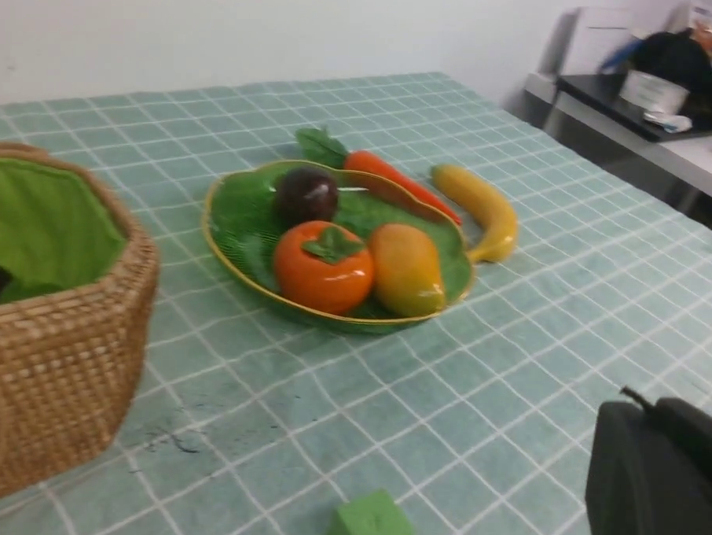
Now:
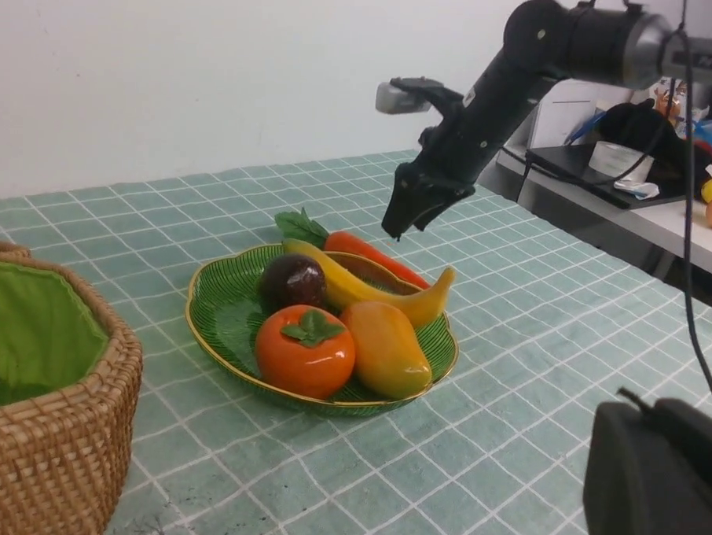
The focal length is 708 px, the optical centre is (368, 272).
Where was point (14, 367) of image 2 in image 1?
[29, 268]
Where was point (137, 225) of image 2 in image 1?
[155, 135]
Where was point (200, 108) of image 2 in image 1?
[220, 15]
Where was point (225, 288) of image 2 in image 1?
[242, 202]
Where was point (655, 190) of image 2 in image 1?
[686, 124]
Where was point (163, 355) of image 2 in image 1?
[179, 265]
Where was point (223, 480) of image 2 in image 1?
[235, 388]
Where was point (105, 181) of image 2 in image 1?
[122, 89]
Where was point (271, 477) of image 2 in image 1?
[283, 387]
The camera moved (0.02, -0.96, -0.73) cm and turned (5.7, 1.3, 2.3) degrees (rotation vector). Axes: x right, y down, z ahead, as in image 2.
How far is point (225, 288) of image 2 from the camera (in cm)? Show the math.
In image 1: (242, 202)
Lens distortion: small
With the camera's turn undone = (242, 202) rotated by (-5.7, -1.3, -2.3) degrees = (225, 278)
Shift in y = 278 - 288 = -10 px
Pixels from centre = 278 - 272 = 6 px
Depth = (focal length · move down - pixels from centre · move ahead) / shift = (708 · (-0.96) - 6 · (-0.73)) / (-10) = (-679.68 - (-4.38)) / (-10) = -675.3 / (-10) = 67.5 cm
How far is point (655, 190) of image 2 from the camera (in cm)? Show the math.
In image 1: (686, 124)
Lens distortion: small
With the camera's turn undone = (686, 124) rotated by (-5.7, -1.3, -2.3) degrees = (657, 185)
Shift in y = 185 - 190 = -5 px, too small to triangulate
Depth by eye ≈ 133.2 cm
